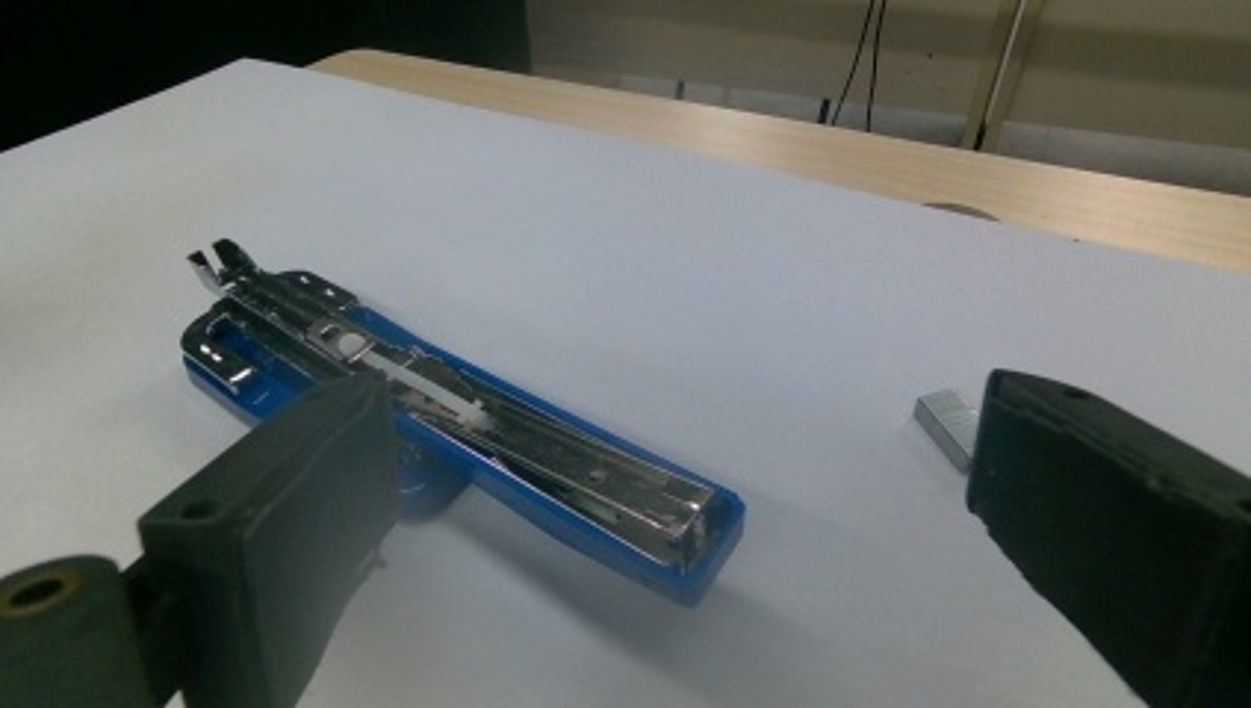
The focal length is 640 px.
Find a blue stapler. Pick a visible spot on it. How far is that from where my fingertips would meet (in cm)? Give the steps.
Where the fingertips would meet: pixel (675, 390), depth: about 11.2 cm
Blue stapler: pixel (287, 331), depth: about 20.3 cm
Ahead = object depth - fingertip depth = 20.3 - 11.2 = 9.1 cm
Right of the fingertips: about -11.6 cm
Down from the fingertips: about -1.3 cm
Total distance = sqrt(ahead^2 + right^2 + down^2) = sqrt(9.1^2 + (-11.6)^2 + (-1.3)^2) = 14.8 cm
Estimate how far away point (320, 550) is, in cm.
7.1
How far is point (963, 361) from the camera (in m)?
0.207
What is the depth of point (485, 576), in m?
0.168
